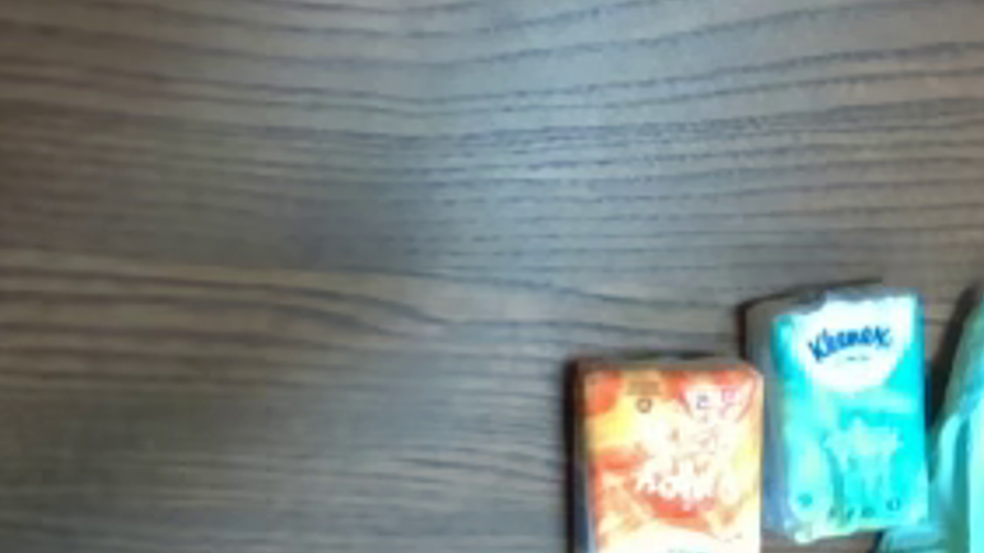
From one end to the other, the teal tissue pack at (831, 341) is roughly seven centimetres.
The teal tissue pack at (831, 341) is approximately five centimetres in width.
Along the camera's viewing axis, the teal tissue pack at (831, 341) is thirty-four centimetres out.
